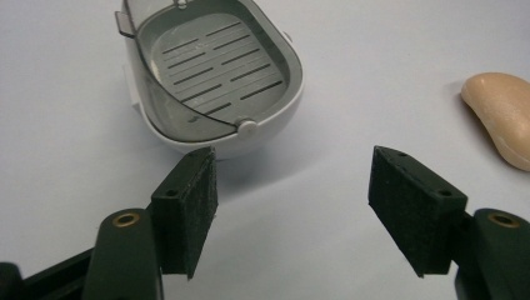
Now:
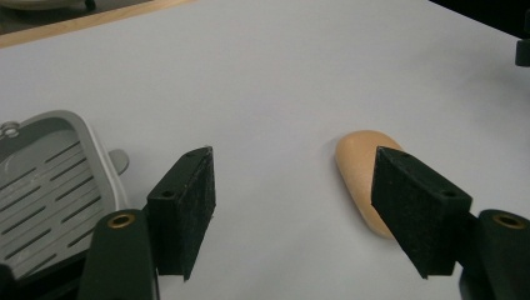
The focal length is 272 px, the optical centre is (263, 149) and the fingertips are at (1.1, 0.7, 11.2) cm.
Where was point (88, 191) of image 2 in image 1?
[255, 60]
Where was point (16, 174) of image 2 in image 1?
[179, 42]
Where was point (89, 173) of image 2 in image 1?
[254, 46]
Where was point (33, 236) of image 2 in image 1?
[206, 88]
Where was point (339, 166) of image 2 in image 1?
[468, 101]
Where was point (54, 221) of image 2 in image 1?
[224, 79]
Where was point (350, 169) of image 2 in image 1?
[488, 100]
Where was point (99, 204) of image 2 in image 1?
[268, 70]
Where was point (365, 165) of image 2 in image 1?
[506, 97]
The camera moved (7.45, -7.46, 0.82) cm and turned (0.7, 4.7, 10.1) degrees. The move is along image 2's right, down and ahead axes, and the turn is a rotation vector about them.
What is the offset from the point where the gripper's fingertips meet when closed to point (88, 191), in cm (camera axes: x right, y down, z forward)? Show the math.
Same point in image 1: (255, 60)
Lens distortion: small
With the camera's turn undone = (255, 60) rotated by (-0.7, -4.7, -10.1) degrees = (217, 68)
Shift in x = 217 - 88 = 129 px
Pixels from centre = 217 - 263 = -46 px
Depth = (focal length · move right - pixels from centre · move ahead) / shift = (272 · 7.45 - (-46) · 0.82) / 129 = (2026.4 - (-37.72)) / 129 = 2064.12 / 129 = 16.0 cm
Right of the camera ≈ -10.5 cm
Down from the camera ≈ 2.5 cm
From the fingertips = (right, down, depth) - fingertips = (-10.5, 2.5, 16.0) - (1.1, 0.7, 11.2) = (-11.6, 1.8, 4.8) cm
Is that point where the fingertips would close? no
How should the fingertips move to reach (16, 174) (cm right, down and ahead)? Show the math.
Same point in image 1: (179, 42)
Lens distortion: small
With the camera's turn undone = (179, 42) rotated by (-0.7, -4.7, -10.1) degrees = (136, 61)
Shift in x = 136 - 16 = 120 px
Pixels from centre = 136 - 263 = -127 px
Depth = (focal length · move right - pixels from centre · move ahead) / shift = (272 · 7.45 - (-127) · 0.82) / 120 = (2026.4 - (-104.14)) / 120 = 2130.54 / 120 = 17.8 cm
Right of the camera ≈ -16.4 cm
Down from the camera ≈ 1.7 cm
From the fingertips = (right, down, depth) - fingertips = (-16.4, 1.7, 17.8) - (1.1, 0.7, 11.2) = (-17.5, 1.0, 6.6) cm
Is that point where the fingertips would close? no
